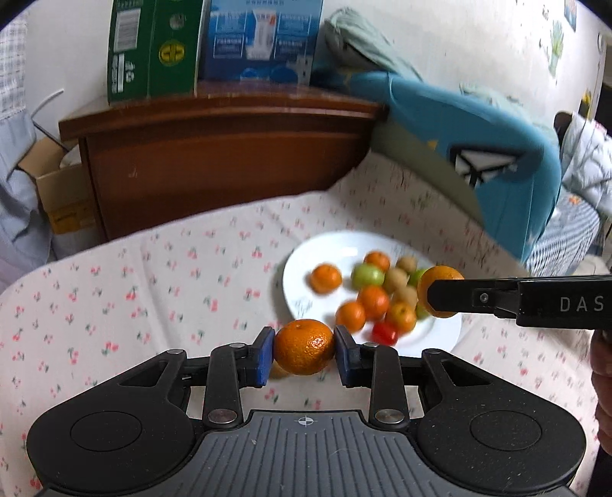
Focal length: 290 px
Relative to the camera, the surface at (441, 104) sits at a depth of 32.3 centimeters.
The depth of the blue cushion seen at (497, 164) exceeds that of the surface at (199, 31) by 4.5 centimeters.
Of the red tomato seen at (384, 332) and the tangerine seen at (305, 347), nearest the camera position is the tangerine.
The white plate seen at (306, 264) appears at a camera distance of 31.7 centimeters.
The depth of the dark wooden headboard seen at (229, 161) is 37.8 centimeters.
